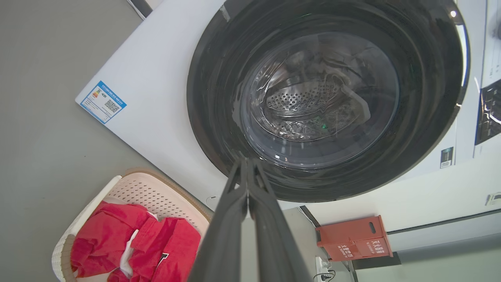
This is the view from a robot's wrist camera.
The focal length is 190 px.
**Question:** Along the viewing direction, how far away is the orange-red box (cm)? Just the number.
**Answer:** 133.2

**Question:** Checking: how far is the basket from the orange-red box (cm)? Just the number.
**Answer:** 146.4

**Question:** What is the longest measurement of the orange-red box (cm)? Just the number.
**Answer:** 46.7

